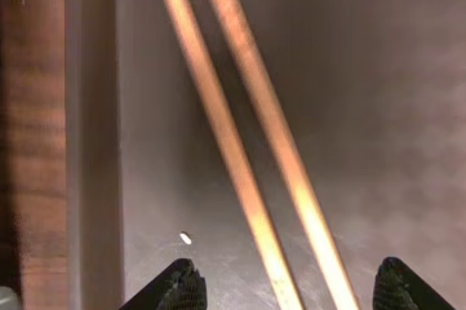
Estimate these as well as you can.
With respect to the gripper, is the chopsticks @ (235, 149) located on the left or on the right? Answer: Easy: left.
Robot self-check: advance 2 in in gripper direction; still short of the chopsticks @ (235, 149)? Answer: Yes.
